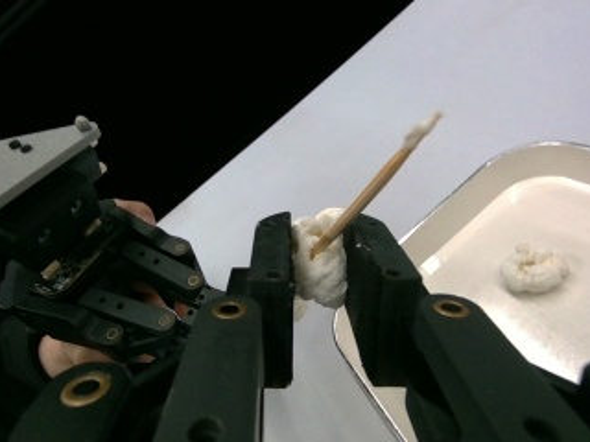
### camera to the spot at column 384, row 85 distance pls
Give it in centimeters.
Around 40.7 centimetres.

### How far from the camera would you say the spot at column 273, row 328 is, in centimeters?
7.6 centimetres or so.

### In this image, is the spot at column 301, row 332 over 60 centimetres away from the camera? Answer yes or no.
No.

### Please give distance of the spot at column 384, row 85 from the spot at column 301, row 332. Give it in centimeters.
It's about 27.5 centimetres.

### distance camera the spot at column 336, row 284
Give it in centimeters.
I'd say 9.4 centimetres.

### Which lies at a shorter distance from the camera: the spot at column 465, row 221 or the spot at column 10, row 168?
Closer: the spot at column 10, row 168

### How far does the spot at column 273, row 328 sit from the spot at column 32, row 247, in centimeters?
They're about 12.8 centimetres apart.

